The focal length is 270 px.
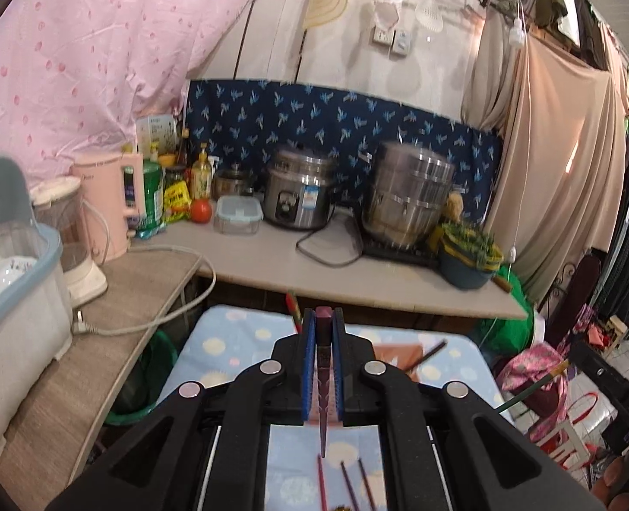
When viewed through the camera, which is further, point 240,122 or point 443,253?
point 240,122

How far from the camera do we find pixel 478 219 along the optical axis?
1008mm

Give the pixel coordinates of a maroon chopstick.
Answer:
(323,398)

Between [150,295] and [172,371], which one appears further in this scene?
[150,295]

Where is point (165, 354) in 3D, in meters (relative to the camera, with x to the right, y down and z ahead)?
(-0.412, 0.275, 0.611)

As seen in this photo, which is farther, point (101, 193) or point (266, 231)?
point (266, 231)

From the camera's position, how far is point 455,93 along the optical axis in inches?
38.04

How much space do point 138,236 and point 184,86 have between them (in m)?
0.701

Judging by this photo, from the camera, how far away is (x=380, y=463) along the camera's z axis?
307mm

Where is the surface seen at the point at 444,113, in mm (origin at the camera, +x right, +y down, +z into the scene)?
(613, -673, 1021)

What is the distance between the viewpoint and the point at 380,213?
0.803 metres

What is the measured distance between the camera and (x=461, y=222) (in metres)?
0.932

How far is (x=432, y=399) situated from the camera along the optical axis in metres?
0.064

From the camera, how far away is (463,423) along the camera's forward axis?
47 millimetres

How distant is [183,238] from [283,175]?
1.203 feet

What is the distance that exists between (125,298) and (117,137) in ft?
1.793

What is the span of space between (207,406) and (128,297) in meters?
0.505

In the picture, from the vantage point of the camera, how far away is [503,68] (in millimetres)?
743
